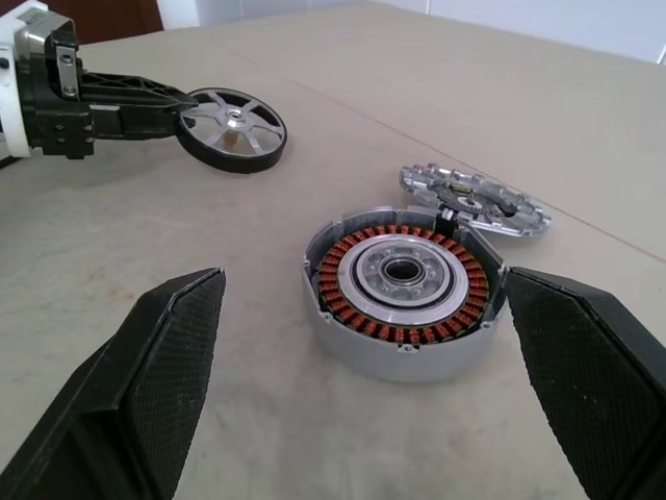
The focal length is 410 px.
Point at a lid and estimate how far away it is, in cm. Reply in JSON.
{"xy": [474, 196], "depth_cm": 26.0}
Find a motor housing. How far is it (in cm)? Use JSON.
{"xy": [404, 293], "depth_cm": 17.9}
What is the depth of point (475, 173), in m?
0.293
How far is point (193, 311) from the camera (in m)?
0.080
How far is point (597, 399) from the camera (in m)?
0.066
